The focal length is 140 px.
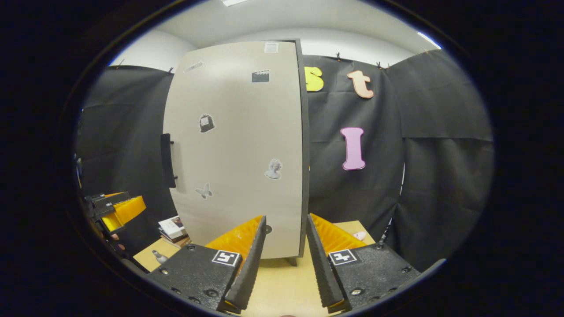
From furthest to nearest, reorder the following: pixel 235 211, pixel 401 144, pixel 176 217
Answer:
1. pixel 401 144
2. pixel 176 217
3. pixel 235 211

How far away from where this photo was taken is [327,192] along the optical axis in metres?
0.857

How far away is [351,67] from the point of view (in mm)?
767

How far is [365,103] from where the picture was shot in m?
0.781

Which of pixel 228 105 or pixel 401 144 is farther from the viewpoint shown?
pixel 401 144

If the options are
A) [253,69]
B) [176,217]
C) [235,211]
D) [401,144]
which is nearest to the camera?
[253,69]

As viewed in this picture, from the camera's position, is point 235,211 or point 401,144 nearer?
point 235,211

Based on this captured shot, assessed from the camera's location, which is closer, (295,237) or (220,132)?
(220,132)

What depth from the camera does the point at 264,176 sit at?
0.351 m

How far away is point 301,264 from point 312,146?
0.735m

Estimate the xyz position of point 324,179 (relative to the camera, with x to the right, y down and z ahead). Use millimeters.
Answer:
(267, 125, 851)

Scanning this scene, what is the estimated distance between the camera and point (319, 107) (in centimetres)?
82.4

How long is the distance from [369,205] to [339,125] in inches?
27.04

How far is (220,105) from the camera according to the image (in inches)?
12.29

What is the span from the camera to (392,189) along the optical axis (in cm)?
79.9

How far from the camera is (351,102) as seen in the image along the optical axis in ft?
2.618

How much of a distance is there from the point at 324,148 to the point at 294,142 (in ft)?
1.794

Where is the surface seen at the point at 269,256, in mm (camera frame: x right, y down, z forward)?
(-45, 386, 402)

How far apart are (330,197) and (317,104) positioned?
0.692 m

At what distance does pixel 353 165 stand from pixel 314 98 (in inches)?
21.74

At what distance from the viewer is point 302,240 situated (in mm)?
393

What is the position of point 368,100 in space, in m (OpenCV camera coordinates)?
(0.607, -0.493, 0.776)

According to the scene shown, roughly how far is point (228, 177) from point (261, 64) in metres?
0.359
